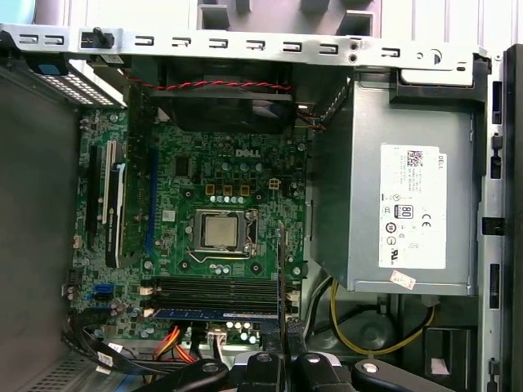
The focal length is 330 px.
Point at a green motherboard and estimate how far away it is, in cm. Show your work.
Pixel: (209, 196)
Edge pixels: (76, 219), (303, 241)
Apparent size = √((303 - 76)² + (241 - 219)²) = 228 px
Real size ≈ 24.2 cm
Distance = focal length × real size / apparent size = 330 × 24.2 / 228 = 35.0 cm
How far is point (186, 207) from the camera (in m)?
0.344
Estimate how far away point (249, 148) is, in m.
0.347
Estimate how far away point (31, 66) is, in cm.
21.9
